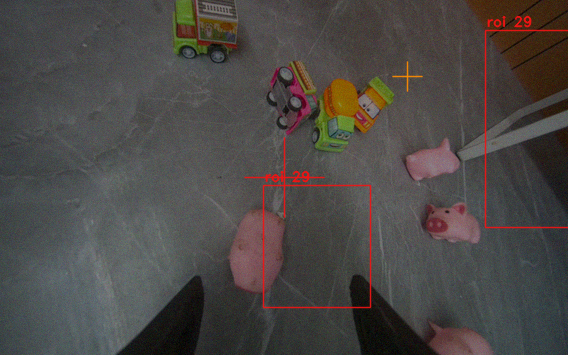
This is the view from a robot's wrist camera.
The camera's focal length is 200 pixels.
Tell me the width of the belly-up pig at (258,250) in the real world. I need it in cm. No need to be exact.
3 cm.

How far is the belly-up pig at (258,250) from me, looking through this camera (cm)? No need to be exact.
11 cm.

